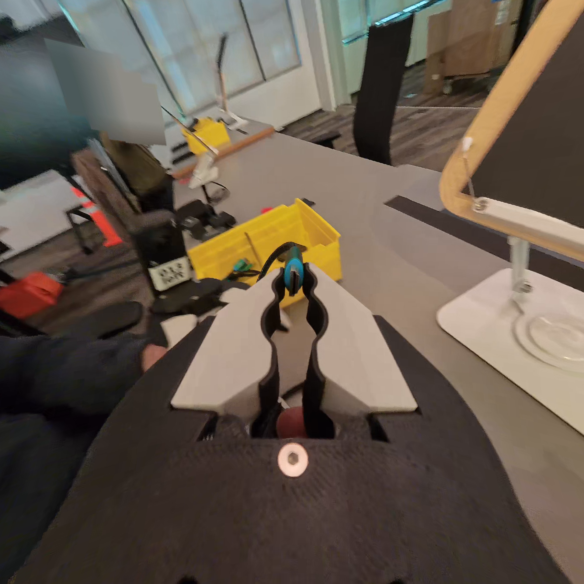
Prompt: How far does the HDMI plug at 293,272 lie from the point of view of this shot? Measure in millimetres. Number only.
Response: 125

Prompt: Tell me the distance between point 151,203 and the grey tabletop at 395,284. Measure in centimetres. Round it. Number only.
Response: 210

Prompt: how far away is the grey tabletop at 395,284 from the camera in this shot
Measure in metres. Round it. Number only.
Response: 0.44

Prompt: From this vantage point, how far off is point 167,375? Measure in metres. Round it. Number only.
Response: 0.07

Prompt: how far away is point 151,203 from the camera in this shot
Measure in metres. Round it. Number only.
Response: 1.95

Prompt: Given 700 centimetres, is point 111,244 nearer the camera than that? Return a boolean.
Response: True

